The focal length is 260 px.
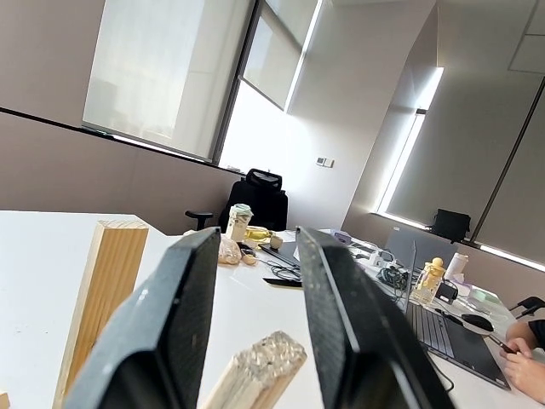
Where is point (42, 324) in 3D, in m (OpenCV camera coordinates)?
(-0.308, 0.145, 0.353)

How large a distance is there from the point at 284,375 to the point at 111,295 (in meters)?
0.158

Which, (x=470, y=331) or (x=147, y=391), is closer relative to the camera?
(x=147, y=391)

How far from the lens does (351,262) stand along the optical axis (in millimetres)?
73

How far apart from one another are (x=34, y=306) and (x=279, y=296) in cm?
46.9

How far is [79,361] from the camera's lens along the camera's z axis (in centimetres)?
18.8

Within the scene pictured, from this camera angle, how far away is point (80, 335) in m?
0.187

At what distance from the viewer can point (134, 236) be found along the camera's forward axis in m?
0.206

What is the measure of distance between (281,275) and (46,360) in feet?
1.862

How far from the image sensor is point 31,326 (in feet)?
1.124

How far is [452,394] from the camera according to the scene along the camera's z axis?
0.483 meters

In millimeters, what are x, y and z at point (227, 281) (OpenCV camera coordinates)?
(-95, 157, 646)

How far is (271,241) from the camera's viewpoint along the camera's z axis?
0.998 meters

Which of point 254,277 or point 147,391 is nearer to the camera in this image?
point 147,391

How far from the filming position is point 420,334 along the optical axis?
26.97 inches

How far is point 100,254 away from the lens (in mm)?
190

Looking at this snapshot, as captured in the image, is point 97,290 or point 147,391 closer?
point 147,391

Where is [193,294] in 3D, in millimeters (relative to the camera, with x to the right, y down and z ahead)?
(-20, 21, 72)

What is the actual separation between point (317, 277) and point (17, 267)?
1.930 feet

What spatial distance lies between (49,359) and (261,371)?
1.143 feet

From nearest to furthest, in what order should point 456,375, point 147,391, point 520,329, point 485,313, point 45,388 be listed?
1. point 147,391
2. point 45,388
3. point 456,375
4. point 520,329
5. point 485,313

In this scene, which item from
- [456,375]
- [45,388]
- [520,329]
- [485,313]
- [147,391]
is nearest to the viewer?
[147,391]

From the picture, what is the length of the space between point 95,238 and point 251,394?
161 mm
